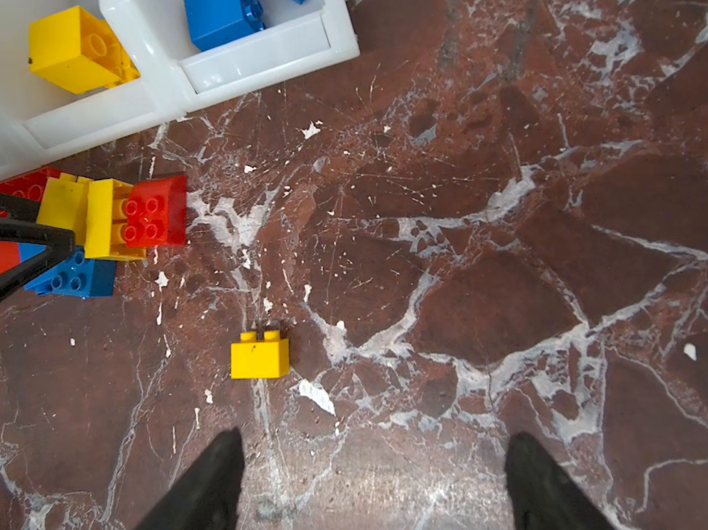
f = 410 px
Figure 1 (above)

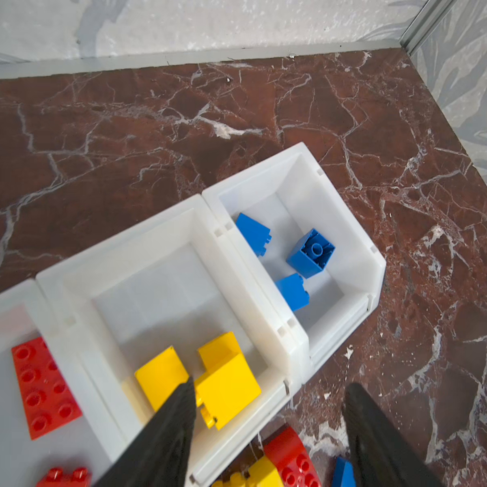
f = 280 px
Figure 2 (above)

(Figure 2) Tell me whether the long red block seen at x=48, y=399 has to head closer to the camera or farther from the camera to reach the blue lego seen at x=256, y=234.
Farther
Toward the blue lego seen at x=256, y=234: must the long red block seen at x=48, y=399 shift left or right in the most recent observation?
Right
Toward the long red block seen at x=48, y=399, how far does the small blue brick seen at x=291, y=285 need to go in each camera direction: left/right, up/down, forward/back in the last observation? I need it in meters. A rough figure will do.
Left 0.18 meters, down 0.07 meters, back 0.07 meters
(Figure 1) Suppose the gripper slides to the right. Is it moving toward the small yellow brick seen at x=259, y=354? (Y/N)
N
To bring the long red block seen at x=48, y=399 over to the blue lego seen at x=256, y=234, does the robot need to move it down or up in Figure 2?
Up
